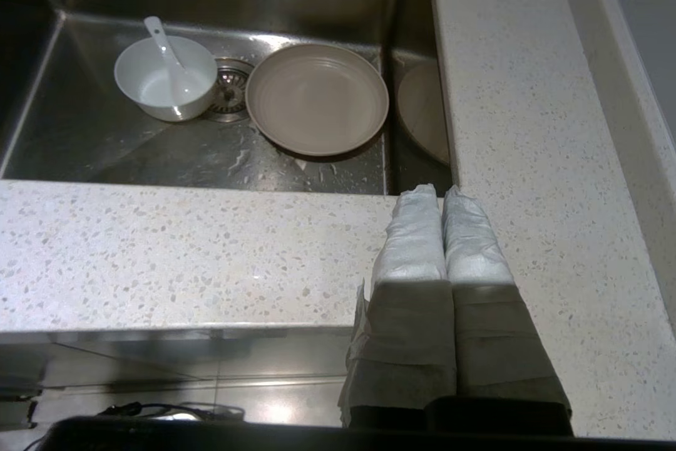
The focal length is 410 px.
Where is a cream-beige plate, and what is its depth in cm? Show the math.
Location: (317, 93)
Endpoints: (246, 100), (388, 100)
Size in pixels = 388 - 246 = 142 px
Physical size ~ 19.9 cm
Distance = focal length * physical size / size in pixels = 410 * 19.9 / 142 = 57.5 cm
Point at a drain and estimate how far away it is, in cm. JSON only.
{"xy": [228, 107], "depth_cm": 57.2}
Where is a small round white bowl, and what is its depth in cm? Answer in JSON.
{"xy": [139, 69], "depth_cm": 53.0}
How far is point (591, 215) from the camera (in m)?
0.345
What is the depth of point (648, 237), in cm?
34.1
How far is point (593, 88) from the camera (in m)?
0.412
